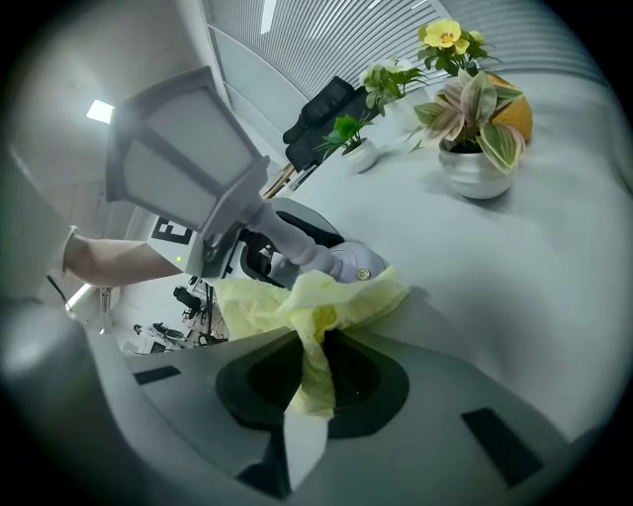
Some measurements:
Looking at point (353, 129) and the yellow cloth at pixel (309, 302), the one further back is point (353, 129).
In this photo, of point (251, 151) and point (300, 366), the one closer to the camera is point (251, 151).
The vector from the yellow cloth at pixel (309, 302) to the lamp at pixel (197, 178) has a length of 0.09 meters.
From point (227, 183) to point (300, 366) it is 0.11 meters.
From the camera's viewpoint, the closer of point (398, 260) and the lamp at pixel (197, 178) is the lamp at pixel (197, 178).
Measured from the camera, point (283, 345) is 0.07 meters away.
